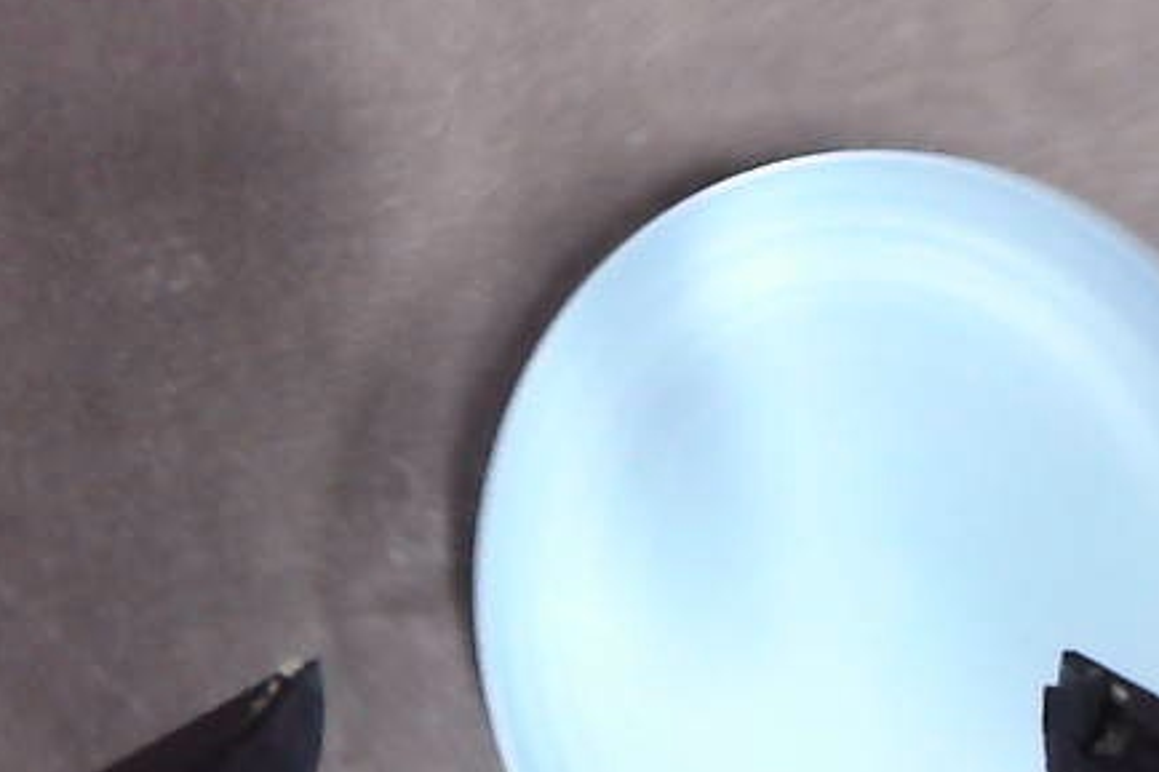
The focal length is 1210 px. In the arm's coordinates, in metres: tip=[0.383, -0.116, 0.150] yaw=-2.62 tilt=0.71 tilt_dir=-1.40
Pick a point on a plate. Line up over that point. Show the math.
Plate: at (885, 431)
Where the gripper would land: (527, 755)
Error right in the image ~ 0.087 m
Error up in the image ~ 0.078 m
Image right, in the arm's axes = (cos(yaw), sin(yaw)) = (cos(-2.62), sin(-2.62)) = (-0.867, -0.498)
Image up, in the arm's axes = (-sin(yaw), cos(yaw)) = (0.498, -0.867)
Move = error right * image right + error up * image up = 0.087 * (-0.867, -0.498) + 0.078 * (0.498, -0.867) = (-0.037, -0.111) m
Target = tip + move = (0.383, -0.116) + (-0.037, -0.111) = (0.346, -0.227) m
Distance to move = sqrt((-0.037)**2 + (-0.111)**2) = 0.117 m
Lined up before the move (within 0.02 m)? 0.117 >= 0.02, so no
